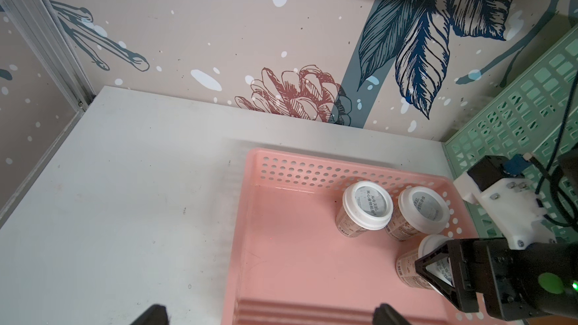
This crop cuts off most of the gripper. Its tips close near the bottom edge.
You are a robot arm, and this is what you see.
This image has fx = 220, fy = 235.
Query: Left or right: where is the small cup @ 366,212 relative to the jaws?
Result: right
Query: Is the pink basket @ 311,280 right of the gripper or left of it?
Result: right
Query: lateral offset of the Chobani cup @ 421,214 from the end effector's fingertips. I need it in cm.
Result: right 22.1
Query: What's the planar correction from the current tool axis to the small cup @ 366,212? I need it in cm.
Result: right 13.8, then down 8.9
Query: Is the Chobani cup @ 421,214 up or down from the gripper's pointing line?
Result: down
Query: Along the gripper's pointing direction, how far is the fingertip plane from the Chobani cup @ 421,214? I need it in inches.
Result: 8.3
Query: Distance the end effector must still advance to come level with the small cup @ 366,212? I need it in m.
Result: 0.209
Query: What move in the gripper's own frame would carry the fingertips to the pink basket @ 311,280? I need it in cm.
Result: right 6.0, then down 18.1, then forward 17.5
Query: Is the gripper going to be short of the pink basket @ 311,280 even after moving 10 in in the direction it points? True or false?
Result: false
